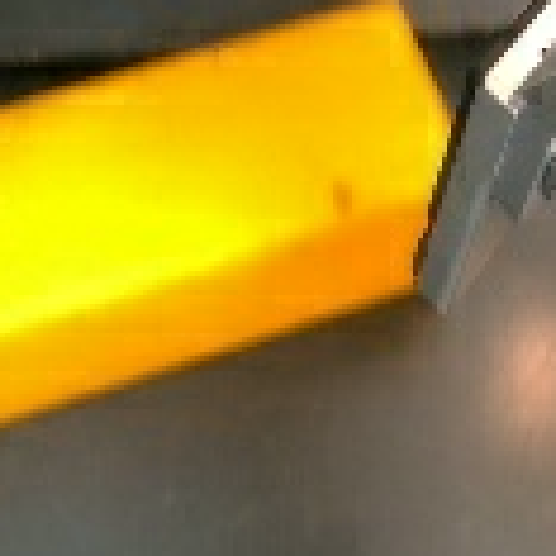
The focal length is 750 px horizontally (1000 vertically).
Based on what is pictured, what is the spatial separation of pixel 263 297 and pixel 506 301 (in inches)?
2.50

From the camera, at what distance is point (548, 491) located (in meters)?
0.17

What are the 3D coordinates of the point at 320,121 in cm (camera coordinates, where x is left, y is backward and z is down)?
(-1.0, -17.5, -2.8)

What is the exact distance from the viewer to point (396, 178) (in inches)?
6.58

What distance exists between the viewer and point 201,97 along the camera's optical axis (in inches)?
7.05

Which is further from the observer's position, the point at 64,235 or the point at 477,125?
the point at 64,235

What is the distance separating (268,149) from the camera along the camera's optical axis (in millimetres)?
171

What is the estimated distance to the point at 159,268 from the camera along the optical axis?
0.521 feet

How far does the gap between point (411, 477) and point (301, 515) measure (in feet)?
0.08

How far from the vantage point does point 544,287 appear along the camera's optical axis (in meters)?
0.19

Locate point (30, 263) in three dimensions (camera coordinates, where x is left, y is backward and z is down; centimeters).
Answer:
(5.4, -15.8, -0.2)

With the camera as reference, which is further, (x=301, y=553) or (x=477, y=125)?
(x=301, y=553)

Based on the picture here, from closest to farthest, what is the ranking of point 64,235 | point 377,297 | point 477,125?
point 477,125 → point 64,235 → point 377,297

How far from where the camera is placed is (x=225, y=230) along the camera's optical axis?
16.2 centimetres

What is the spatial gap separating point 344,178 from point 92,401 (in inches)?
2.83

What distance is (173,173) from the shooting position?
0.555ft

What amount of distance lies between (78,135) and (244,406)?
0.205ft

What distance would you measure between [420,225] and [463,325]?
1.08 inches

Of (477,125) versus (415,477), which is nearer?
(477,125)

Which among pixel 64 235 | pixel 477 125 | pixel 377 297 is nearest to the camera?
pixel 477 125

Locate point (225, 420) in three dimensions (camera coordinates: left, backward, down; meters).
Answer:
(0.012, -0.177, 0.025)

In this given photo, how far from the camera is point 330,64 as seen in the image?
0.18 metres

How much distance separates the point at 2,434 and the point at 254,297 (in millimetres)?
65
